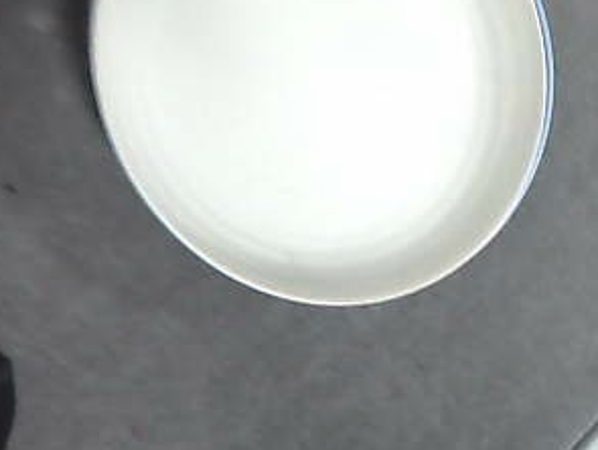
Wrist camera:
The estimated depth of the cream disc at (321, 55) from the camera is 40.1 centimetres.
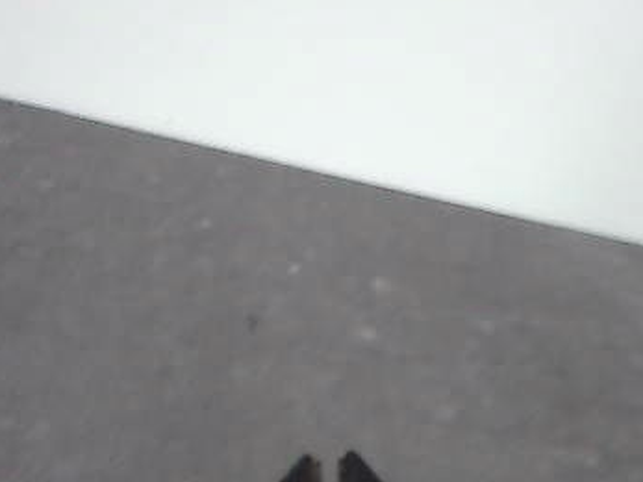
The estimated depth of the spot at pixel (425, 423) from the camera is 47.0 centimetres.
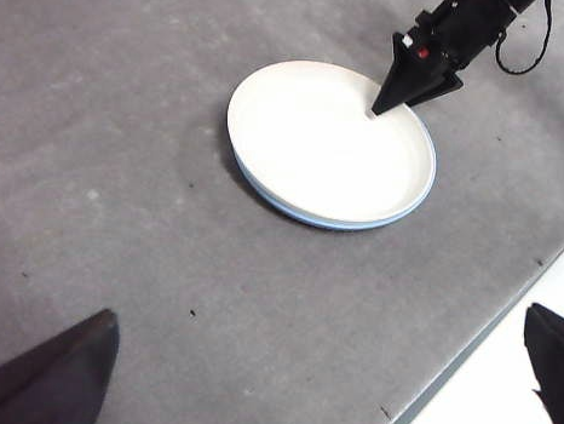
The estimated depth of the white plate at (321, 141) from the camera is 53.7 centimetres.
